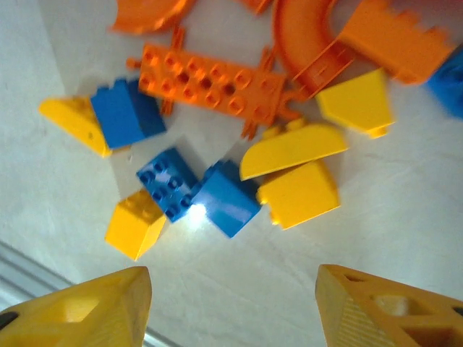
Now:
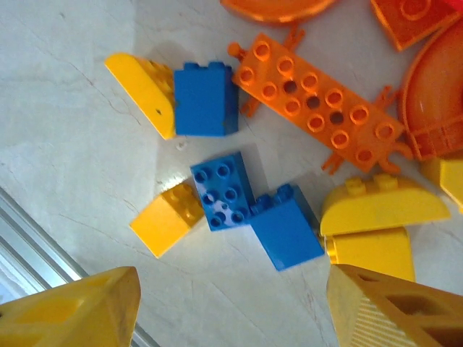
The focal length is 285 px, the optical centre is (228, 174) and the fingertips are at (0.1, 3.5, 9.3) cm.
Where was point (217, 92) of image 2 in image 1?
[126, 103]
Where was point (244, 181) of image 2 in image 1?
[183, 170]
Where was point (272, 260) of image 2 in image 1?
[223, 230]
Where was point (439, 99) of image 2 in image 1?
[305, 41]
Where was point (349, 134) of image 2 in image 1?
[241, 99]
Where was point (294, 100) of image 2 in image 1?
[190, 86]
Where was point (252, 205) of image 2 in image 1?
[192, 187]
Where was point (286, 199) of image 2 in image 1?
[212, 171]
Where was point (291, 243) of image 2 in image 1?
[231, 209]
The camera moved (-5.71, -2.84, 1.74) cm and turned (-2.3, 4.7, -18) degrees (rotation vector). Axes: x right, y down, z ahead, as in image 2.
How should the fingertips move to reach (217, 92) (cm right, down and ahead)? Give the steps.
In image 1: (126, 103)
Lens distortion: small
With the camera's turn undone = (126, 103) rotated by (2.3, -4.7, 18) degrees = (128, 55)
Parallax in x = 128 - 217 = -89 px
Pixels from centre = 128 - 228 = -100 px
Depth = (focal length * move right - pixels from centre * move ahead) / parallax = (285 * (-5.71) - (-100) * 1.74) / (-89) = (-1627.35 - (-174)) / (-89) = -1453.35 / (-89) = 16.3 cm
Right of the camera = (x - centre x) * depth / focal length = (217 - 228) * 16.3 / 285 = -0.6 cm
Down from the camera = (y - centre y) * depth / focal length = (92 - 174) * 16.3 / 285 = -4.7 cm
From the fingertips = (right, down, depth) - fingertips = (-0.6, -4.7, 16.3) - (0.1, 3.5, 9.3) = (-0.7, -8.2, 7.0) cm
If I closed now, would that point be between the fingertips? no
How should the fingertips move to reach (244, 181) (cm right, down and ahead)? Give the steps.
In image 1: (183, 170)
Lens distortion: small
With the camera's turn undone = (183, 170) rotated by (2.3, -4.7, 18) degrees = (164, 141)
Parallax in x = 164 - 244 = -80 px
Pixels from centre = 164 - 228 = -64 px
Depth = (focal length * move right - pixels from centre * move ahead) / parallax = (285 * (-5.71) - (-64) * 1.74) / (-80) = (-1627.35 - (-111.36)) / (-80) = -1515.99 / (-80) = 18.9 cm
Right of the camera = (x - centre x) * depth / focal length = (244 - 228) * 18.9 / 285 = 1.1 cm
Down from the camera = (y - centre y) * depth / focal length = (181 - 174) * 18.9 / 285 = 0.5 cm
From the fingertips = (right, down, depth) - fingertips = (1.1, 0.5, 18.9) - (0.1, 3.5, 9.3) = (1.0, -3.0, 9.6) cm
If I closed now, would that point be between the fingertips? no
